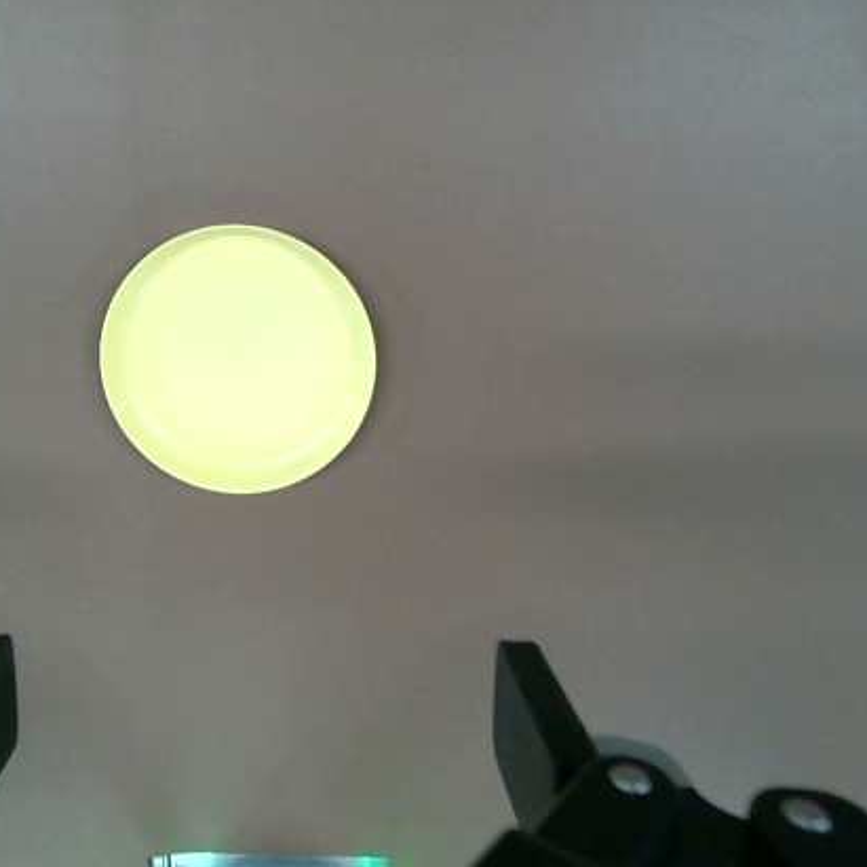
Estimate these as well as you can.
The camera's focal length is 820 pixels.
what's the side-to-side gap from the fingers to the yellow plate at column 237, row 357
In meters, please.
In the left-right direction, the yellow plate at column 237, row 357 is displaced from the claw by 0.040 meters left.
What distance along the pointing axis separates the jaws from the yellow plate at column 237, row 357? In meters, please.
Along the gripper's pointing direction, the yellow plate at column 237, row 357 lies ahead of the fingertips by 0.403 meters.
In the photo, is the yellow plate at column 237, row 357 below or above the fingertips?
The yellow plate at column 237, row 357 appears above the fingertips in the photo.
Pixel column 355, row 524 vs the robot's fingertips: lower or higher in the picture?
Pixel column 355, row 524 is higher in the picture.
